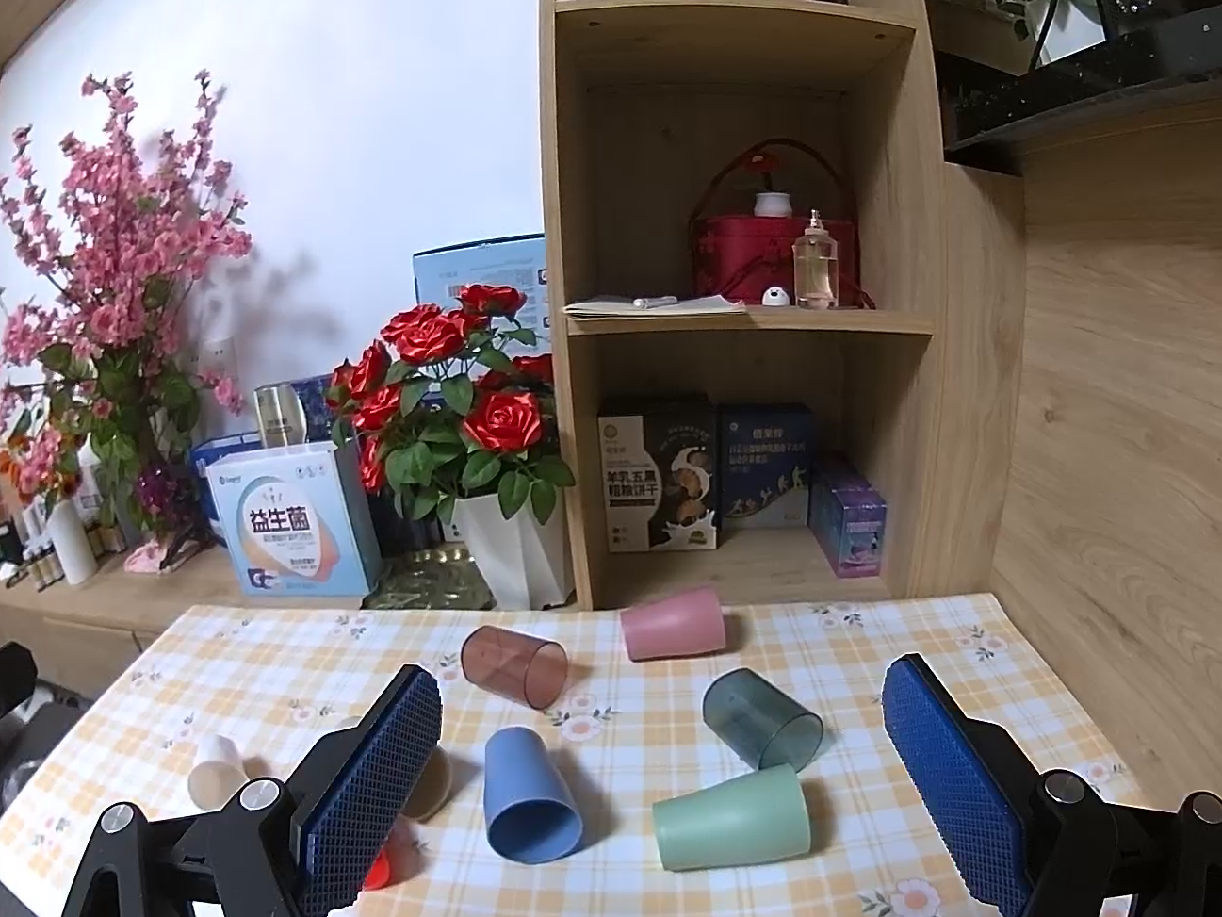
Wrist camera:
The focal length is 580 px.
(1) If you scanned the image starting at its left edge, which would you reach last, the blue cup at (532, 818) or the light green cup at (752, 818)?
Solution: the light green cup
(2) Using a camera frame where z increases straight out from the lens, is the z value of the blue cup at (532, 818) smaller than that of the red cup at (678, 627)?
Solution: yes
(3) Is the x-value of the blue cup at (532, 818) larger than that of the light green cup at (752, 818) in the image?
Solution: no
